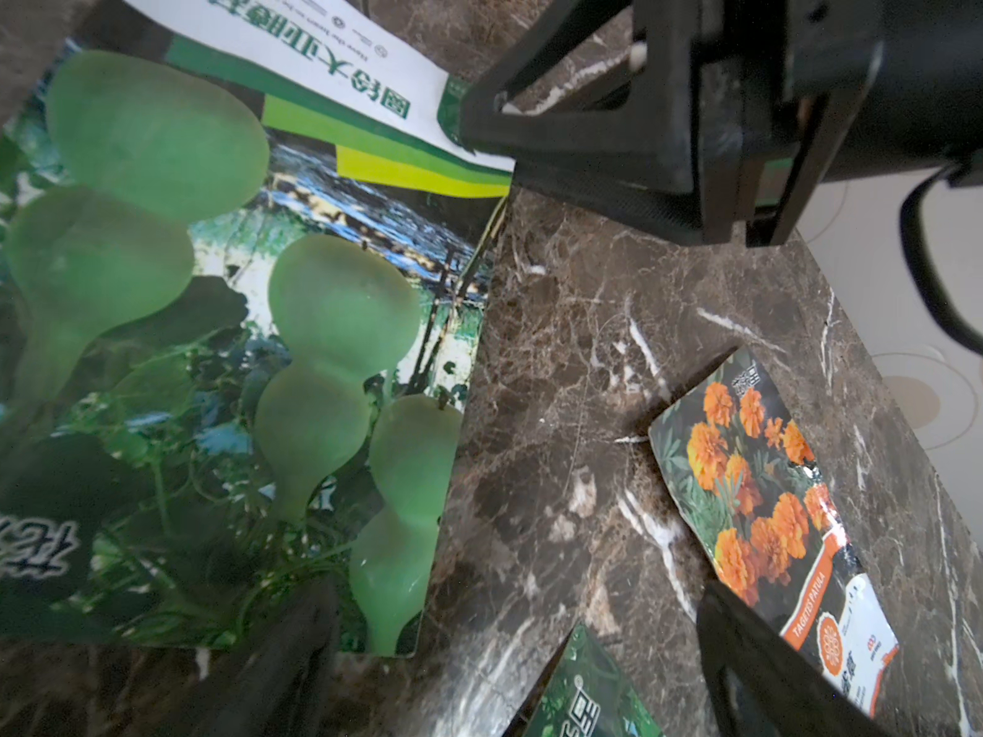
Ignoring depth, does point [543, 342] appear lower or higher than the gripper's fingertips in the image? higher
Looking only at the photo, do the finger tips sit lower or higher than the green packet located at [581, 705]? higher
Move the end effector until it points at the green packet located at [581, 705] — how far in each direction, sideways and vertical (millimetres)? right: 21 millimetres and down: 50 millimetres
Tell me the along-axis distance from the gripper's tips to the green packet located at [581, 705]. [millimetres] about 6 millimetres
